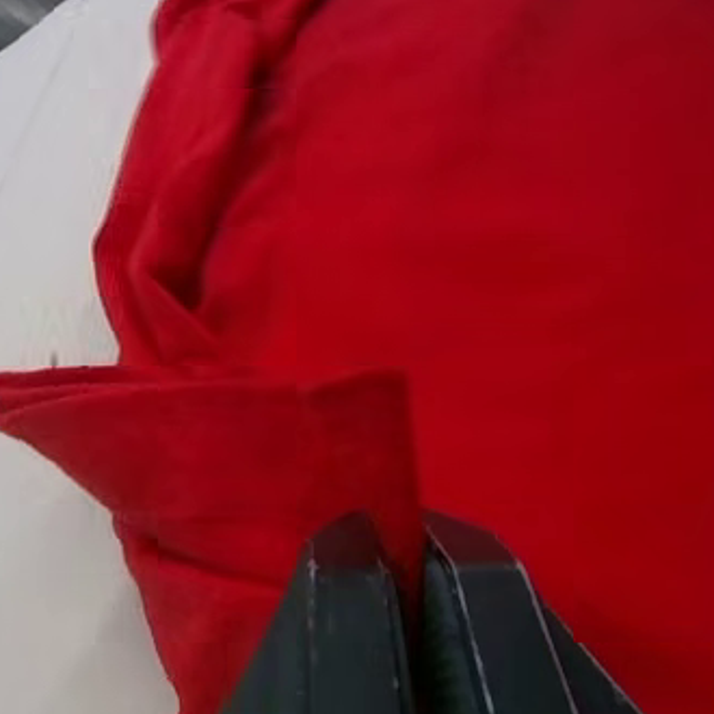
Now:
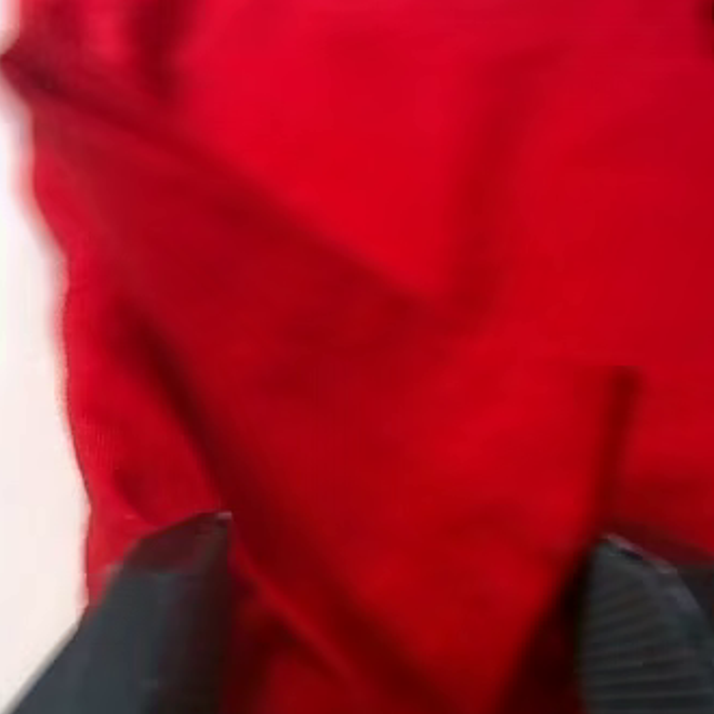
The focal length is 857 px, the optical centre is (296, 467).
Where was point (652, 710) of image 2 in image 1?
on the gripper
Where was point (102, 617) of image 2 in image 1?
on the gripper
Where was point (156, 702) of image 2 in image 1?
on the gripper
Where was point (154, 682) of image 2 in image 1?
on the gripper
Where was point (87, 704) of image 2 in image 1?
on the gripper
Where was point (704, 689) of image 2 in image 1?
on the gripper
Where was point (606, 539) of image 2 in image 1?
on the gripper
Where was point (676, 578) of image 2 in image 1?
on the gripper
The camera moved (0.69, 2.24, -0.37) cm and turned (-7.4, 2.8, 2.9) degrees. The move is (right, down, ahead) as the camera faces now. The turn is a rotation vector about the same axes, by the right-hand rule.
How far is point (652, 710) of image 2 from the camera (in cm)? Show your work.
Match in image 1: it moves with the camera, so can't triangulate
Estimated depth ≈ 7.2 cm
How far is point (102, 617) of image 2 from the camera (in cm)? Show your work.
Match in image 1: it moves with the camera, so can't triangulate
Estimated depth ≈ 7.2 cm
